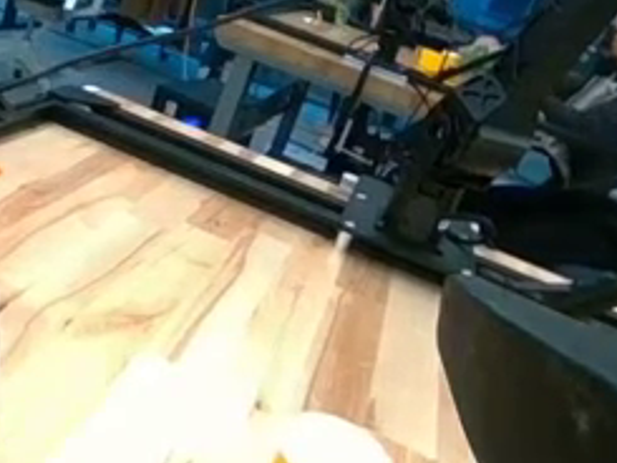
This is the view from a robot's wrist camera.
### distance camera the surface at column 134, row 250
approximately 59.0cm

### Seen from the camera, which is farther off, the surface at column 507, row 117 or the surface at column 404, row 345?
the surface at column 507, row 117

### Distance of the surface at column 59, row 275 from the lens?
approximately 50.7cm

